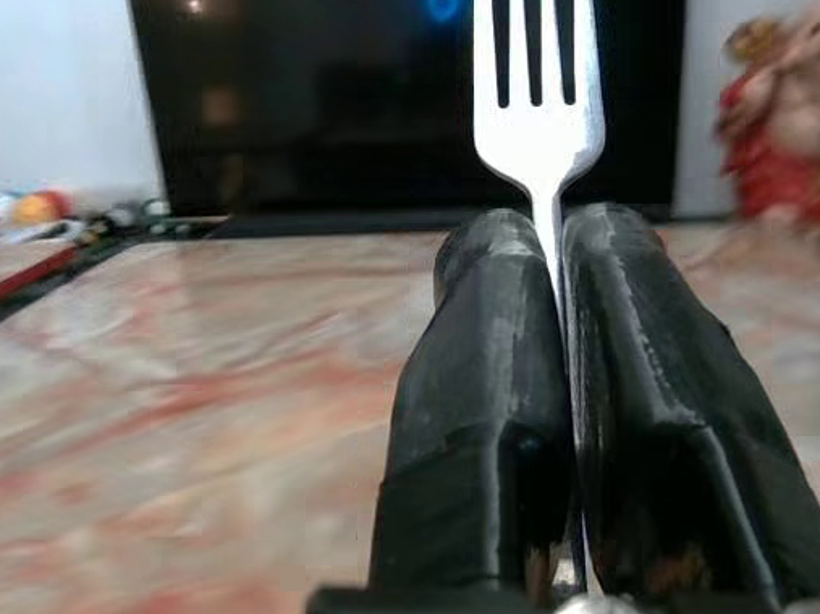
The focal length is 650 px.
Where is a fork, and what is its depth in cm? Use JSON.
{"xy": [537, 146], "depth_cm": 11.1}
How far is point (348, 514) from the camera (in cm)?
36.1
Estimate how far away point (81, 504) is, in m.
0.379
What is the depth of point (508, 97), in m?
0.121
